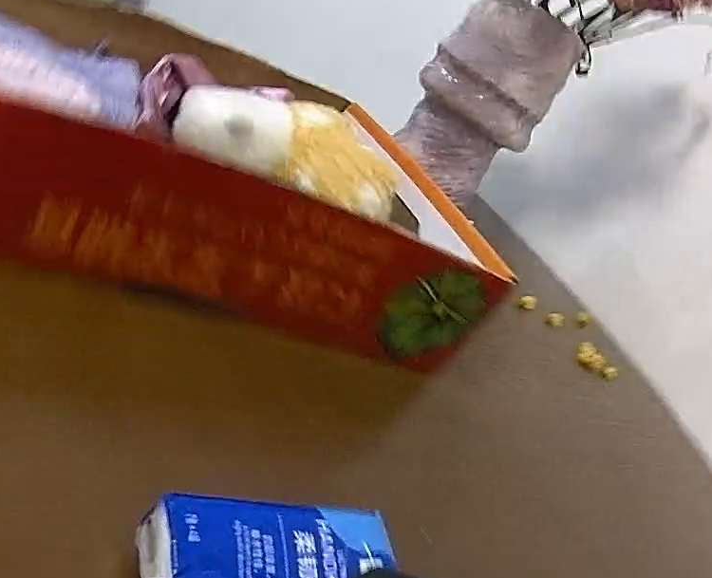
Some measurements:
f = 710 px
Measured point to point, the white-and-yellow plush toy at 281,138 and the red cardboard box at 129,233 are 170mm apart.
Of the red cardboard box at 129,233 and the white-and-yellow plush toy at 281,138, the more distant from the viewpoint is the white-and-yellow plush toy.
Subtracting the depth of point 407,409 from that of point 529,24 gives 329mm.
